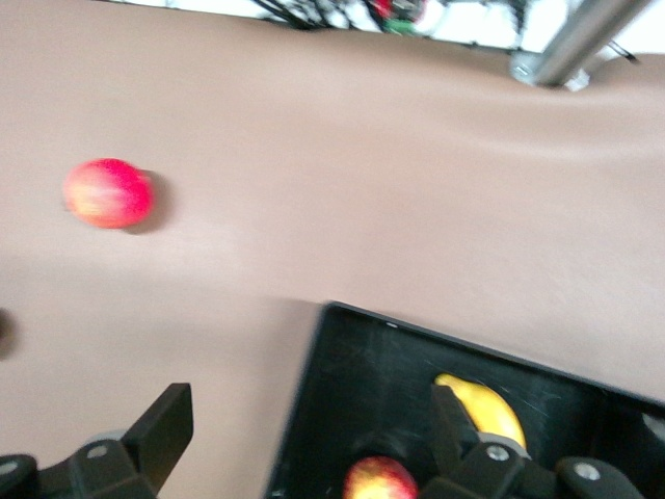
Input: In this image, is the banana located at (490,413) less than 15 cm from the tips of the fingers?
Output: nope
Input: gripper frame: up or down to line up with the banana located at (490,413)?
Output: down
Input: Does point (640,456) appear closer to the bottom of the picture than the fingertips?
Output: yep
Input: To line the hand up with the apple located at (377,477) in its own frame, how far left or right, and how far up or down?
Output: 4.9 cm right, 16.2 cm down
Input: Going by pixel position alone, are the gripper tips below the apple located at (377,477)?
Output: nope
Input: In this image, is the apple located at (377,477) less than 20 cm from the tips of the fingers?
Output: nope
